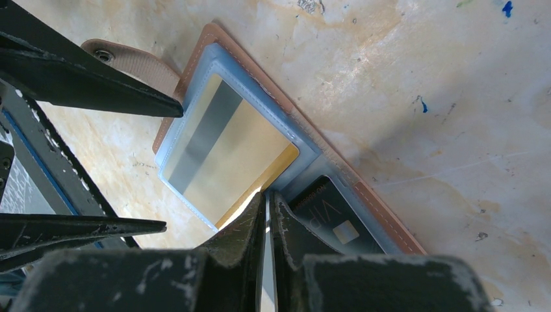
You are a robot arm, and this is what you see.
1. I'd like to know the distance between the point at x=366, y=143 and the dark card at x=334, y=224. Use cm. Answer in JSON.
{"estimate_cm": 4.0}
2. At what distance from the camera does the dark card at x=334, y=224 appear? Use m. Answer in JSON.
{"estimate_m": 0.129}
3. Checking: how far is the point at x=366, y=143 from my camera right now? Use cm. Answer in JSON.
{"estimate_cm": 11.6}
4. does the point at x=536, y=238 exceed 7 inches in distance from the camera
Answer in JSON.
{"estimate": false}
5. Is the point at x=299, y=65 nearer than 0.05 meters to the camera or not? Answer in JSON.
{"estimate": false}
